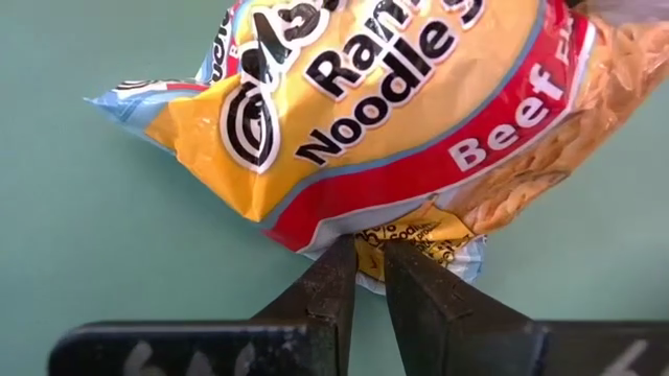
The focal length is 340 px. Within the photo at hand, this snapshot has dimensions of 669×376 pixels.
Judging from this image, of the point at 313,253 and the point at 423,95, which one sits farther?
the point at 313,253

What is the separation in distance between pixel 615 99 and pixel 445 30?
0.161 feet

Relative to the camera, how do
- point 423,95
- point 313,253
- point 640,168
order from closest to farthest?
1. point 423,95
2. point 313,253
3. point 640,168

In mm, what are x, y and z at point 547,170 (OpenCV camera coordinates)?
(56, -6, 90)

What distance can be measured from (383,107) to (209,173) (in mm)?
44

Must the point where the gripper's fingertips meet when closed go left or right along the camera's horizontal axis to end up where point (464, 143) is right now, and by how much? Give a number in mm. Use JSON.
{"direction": "right", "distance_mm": 20}

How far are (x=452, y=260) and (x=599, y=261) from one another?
0.069 meters

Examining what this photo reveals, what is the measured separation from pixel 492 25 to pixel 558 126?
0.099 feet

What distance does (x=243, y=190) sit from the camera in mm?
84

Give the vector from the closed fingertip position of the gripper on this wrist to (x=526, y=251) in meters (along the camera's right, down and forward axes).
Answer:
(0.057, 0.002, 0.009)

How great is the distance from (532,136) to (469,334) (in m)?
0.053

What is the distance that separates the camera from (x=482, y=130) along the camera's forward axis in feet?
0.259

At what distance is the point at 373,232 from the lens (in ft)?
0.322

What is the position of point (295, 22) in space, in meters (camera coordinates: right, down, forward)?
(-0.009, -0.036, 0.072)

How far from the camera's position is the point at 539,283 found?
0.391ft

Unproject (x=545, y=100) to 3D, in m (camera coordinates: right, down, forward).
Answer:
(0.048, -0.021, 0.077)

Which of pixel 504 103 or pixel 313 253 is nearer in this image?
pixel 504 103

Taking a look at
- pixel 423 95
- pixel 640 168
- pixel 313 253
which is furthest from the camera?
pixel 640 168

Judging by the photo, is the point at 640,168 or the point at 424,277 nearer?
the point at 424,277

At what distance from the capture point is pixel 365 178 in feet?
0.279

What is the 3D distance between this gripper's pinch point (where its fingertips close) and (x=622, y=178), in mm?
108

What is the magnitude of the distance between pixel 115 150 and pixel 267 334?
8.1 cm

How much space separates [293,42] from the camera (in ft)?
0.239

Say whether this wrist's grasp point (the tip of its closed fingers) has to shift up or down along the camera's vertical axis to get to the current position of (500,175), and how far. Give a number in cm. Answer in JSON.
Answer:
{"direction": "up", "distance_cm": 2.3}

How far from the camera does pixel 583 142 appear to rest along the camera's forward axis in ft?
0.283

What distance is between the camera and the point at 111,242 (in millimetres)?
88

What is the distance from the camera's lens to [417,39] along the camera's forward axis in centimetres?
6.9
